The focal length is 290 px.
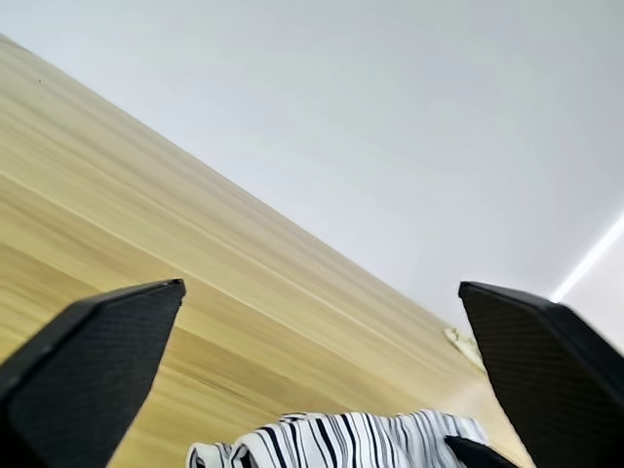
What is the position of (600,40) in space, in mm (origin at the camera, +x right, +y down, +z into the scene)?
(574, -430, 577)

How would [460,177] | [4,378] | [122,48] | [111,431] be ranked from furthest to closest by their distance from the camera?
[460,177] → [122,48] → [111,431] → [4,378]

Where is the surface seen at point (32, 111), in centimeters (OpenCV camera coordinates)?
(-33.9, -16.8, 34.6)

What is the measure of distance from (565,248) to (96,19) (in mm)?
1121

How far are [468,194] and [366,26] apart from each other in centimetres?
41.4

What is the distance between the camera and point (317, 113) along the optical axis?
567 mm

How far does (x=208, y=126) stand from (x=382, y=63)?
0.346 meters

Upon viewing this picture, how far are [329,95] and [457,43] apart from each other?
0.262m

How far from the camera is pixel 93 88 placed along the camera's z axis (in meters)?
0.498

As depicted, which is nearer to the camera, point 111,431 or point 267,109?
point 111,431

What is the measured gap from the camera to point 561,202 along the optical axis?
0.728 metres

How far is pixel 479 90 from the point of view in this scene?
60.0 cm

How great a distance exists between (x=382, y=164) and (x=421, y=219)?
0.171 m

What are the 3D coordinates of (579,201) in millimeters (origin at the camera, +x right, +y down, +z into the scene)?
(656, -128, 735)

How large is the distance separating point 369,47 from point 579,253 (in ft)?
2.567

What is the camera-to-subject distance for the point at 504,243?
76.7 cm

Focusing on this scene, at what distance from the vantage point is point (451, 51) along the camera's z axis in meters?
0.562

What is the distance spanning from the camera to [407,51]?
553 mm

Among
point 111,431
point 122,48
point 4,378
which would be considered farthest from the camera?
point 122,48

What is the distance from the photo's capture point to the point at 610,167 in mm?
701

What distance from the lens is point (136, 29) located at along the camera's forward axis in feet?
1.513

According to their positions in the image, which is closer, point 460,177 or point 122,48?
point 122,48

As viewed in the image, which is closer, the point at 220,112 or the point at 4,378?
the point at 4,378
